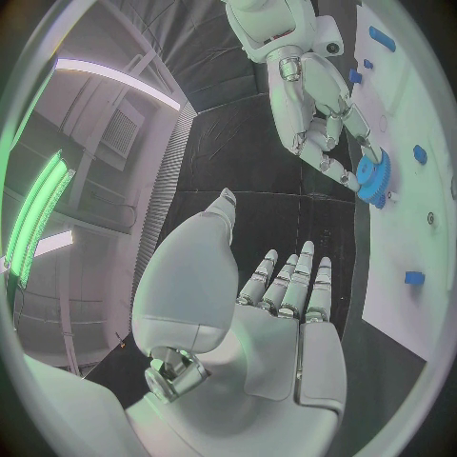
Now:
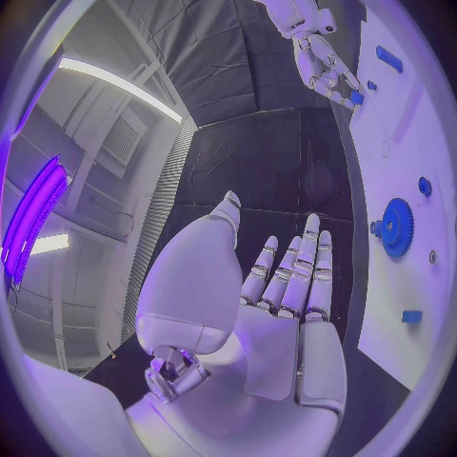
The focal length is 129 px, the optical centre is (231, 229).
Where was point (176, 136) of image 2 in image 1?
[175, 124]
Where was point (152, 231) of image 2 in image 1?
[156, 221]
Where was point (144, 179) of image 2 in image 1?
[145, 169]
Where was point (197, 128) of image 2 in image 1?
[196, 113]
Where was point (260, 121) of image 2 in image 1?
[260, 104]
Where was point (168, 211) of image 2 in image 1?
[170, 199]
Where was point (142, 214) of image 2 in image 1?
[144, 204]
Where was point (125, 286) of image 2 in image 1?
[131, 276]
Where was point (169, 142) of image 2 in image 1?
[169, 130]
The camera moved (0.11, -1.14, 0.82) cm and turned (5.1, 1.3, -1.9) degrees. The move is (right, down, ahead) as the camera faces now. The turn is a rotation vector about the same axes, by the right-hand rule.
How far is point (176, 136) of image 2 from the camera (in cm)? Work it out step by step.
In image 1: (175, 124)
Lens distortion: too large to triangulate
Depth ≈ 152.9 cm
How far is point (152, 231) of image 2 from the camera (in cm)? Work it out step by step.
In image 1: (156, 221)
Lens distortion: too large to triangulate
Depth ≈ 115.2 cm
